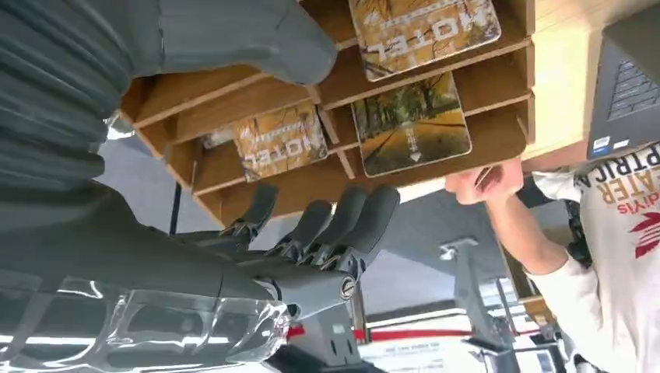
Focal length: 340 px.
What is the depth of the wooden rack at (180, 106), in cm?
17.2
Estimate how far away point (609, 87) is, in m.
0.33
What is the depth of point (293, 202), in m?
0.21
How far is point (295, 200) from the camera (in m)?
0.21
